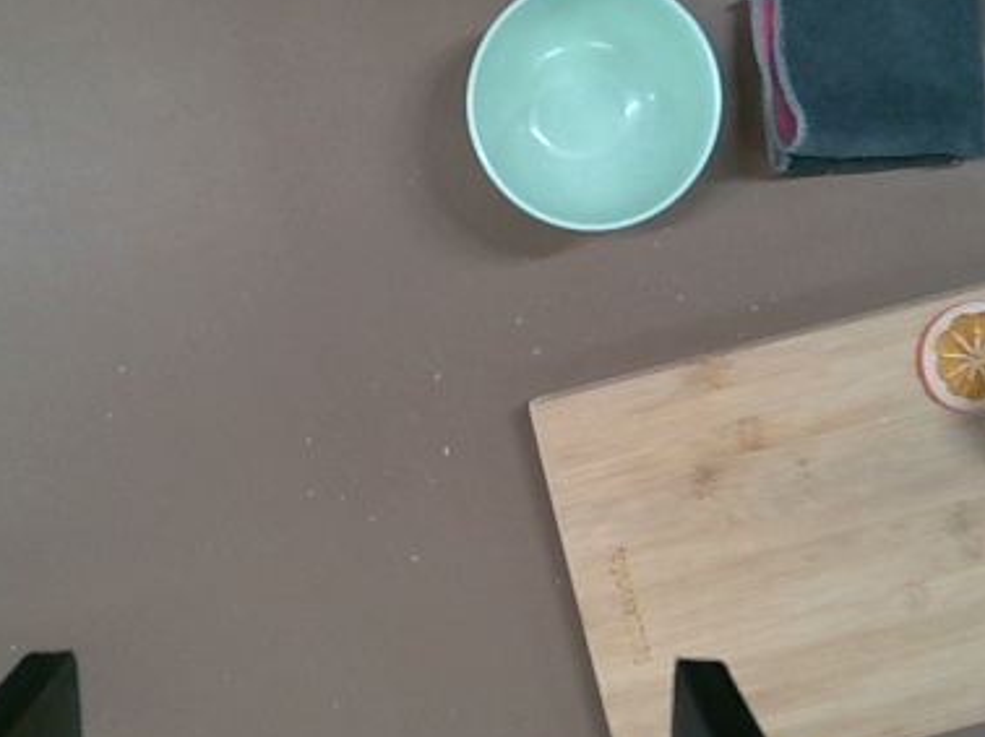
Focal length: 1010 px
| the cutting board @ x=777, y=514 forward offset from the fingertips along the tool axis | 0.36 meters |
| side offset from the fingertips to the cutting board @ x=777, y=514 | right 0.19 meters |
